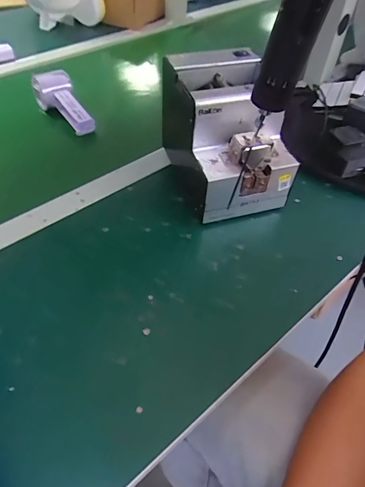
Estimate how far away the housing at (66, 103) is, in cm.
63.6
